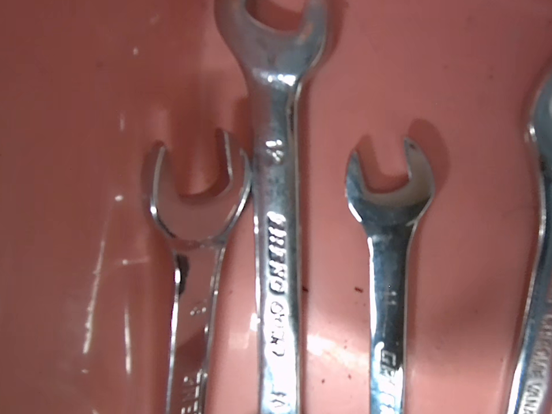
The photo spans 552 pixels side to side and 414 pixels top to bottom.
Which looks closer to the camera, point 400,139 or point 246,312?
point 400,139

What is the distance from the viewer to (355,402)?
4.65 inches

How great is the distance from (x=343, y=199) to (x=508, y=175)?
44 mm

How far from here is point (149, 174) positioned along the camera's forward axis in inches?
3.91

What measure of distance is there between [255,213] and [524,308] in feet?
0.263

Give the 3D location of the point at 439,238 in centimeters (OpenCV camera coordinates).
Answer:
(4.5, 0.8, 9.9)

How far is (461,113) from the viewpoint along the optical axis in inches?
3.58

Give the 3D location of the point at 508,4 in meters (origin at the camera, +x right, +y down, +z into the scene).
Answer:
(0.053, -0.043, 0.083)

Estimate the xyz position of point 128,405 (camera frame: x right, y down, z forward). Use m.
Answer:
(-0.039, 0.052, 0.114)

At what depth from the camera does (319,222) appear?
0.109 meters

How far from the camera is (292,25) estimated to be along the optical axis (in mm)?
97

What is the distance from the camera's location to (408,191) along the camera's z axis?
0.097 meters

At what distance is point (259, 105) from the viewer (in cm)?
10.1

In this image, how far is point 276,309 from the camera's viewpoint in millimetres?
115

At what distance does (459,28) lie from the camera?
8.7cm

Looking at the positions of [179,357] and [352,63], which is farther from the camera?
[179,357]

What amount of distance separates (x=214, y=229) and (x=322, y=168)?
3.2 centimetres

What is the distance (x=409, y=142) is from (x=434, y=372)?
2.57 inches

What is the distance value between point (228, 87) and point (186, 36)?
14mm
